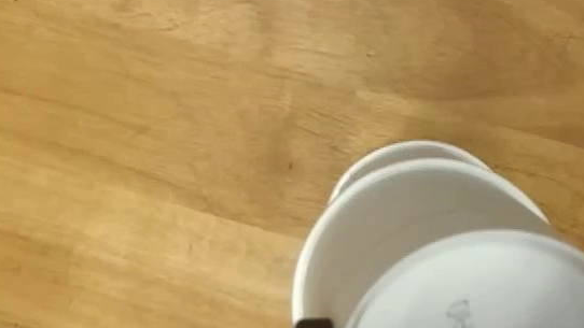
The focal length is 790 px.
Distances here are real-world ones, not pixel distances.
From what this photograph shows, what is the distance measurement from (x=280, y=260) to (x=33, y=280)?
12.5 centimetres

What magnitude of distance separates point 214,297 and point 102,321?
0.059 m

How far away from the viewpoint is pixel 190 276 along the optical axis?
388 millimetres

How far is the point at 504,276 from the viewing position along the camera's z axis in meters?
0.153

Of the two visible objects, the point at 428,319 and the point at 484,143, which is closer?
the point at 428,319

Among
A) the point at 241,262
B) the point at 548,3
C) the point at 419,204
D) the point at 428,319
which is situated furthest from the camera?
the point at 241,262

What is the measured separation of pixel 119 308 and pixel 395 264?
264mm

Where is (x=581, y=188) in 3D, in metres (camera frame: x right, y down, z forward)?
(0.134, 0.011, 0.361)

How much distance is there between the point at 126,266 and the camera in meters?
0.392

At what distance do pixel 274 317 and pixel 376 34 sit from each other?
5.64 inches

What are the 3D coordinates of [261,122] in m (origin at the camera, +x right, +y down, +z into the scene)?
(-0.014, -0.019, 0.381)

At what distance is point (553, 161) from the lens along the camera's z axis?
362mm

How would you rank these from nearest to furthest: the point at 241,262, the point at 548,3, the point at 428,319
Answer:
1. the point at 428,319
2. the point at 548,3
3. the point at 241,262

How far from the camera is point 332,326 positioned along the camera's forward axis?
0.493ft

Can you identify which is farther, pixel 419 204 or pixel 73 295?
pixel 73 295

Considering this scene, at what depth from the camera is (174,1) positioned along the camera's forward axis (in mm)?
385

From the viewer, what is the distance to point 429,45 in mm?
369

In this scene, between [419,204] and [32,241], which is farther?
[32,241]

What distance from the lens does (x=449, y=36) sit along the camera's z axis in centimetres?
36.7

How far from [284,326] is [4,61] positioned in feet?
0.610

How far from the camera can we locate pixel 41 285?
0.398m

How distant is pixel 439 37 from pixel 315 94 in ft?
0.205

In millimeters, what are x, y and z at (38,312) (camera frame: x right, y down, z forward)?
(-127, 75, 399)
